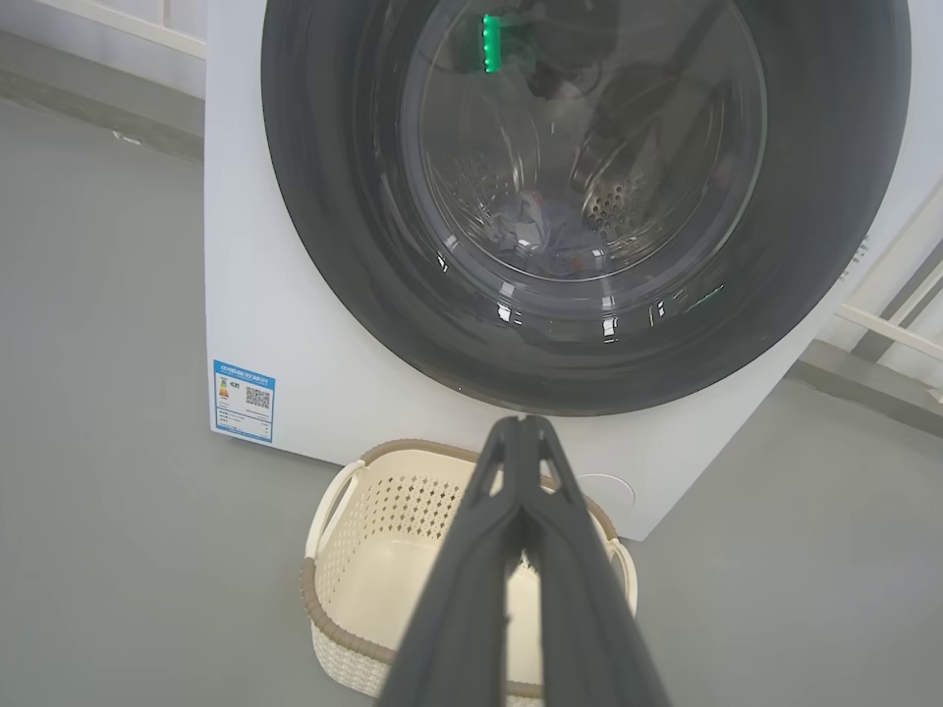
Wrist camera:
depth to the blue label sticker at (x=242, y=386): 53 centimetres
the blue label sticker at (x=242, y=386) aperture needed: 7 centimetres
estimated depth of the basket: 55 centimetres
